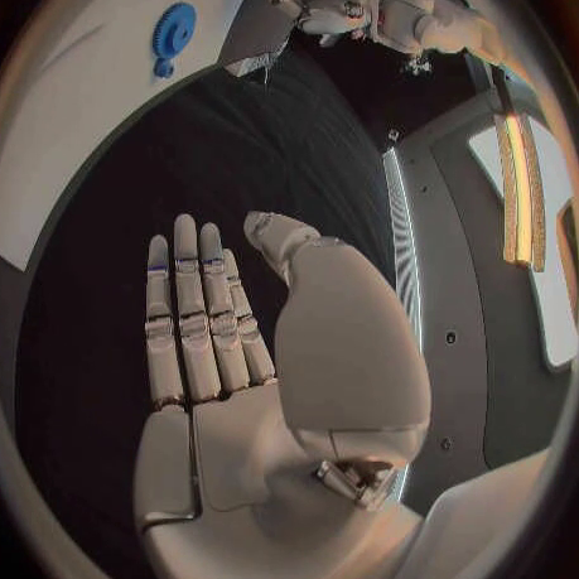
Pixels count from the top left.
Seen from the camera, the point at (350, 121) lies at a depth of 1.7 metres.
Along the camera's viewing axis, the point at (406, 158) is 2.0 metres out.
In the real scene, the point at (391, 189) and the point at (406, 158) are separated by 0.6 metres, point to point.
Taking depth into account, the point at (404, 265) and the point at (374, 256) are 0.6 metres apart.
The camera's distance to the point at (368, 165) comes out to 1.8 metres.
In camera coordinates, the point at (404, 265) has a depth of 1.7 metres.
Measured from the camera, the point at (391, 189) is 2.2 metres away.
